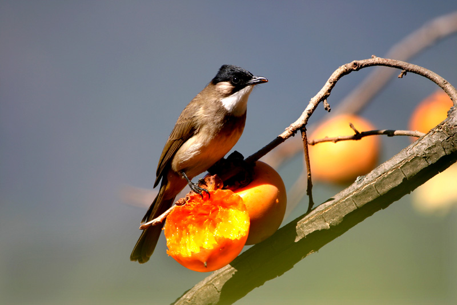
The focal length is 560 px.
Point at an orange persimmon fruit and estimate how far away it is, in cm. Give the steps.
Pixel: (207, 230)
Opposite edges: (172, 256), (244, 204)
Size in pixels = √((244 - 172)² + (256 - 204)²) = 89 px
True size ≈ 6.3 cm
Depth = focal length × true size / size in pixels = 560 × 6.3 / 89 = 39.6 cm
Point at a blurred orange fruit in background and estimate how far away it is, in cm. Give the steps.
Pixel: (343, 151)
Opposite edges: (312, 175), (373, 126)
Size in pixels = √((373 - 312)² + (175 - 126)²) = 78 px
True size ≈ 8.2 cm
Depth = focal length × true size / size in pixels = 560 × 8.2 / 78 = 58.9 cm
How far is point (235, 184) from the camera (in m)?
0.44
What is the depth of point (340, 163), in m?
0.59
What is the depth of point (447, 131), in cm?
38.7
